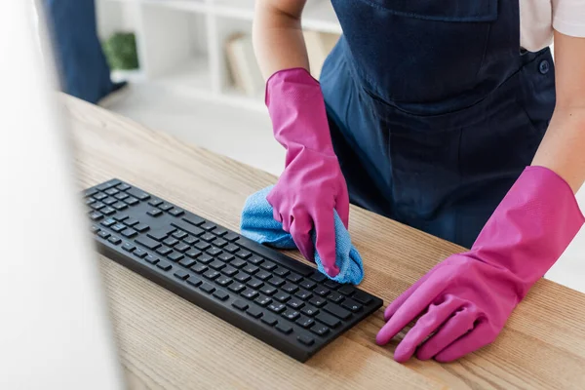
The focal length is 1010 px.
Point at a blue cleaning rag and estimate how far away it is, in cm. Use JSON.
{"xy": [281, 239], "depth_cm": 122.7}
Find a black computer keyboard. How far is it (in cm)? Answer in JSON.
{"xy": [224, 270], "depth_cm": 114.7}
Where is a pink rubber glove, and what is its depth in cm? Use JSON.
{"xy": [305, 166], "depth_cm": 129.4}
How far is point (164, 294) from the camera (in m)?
1.140
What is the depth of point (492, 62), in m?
1.338
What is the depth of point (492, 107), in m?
1.386
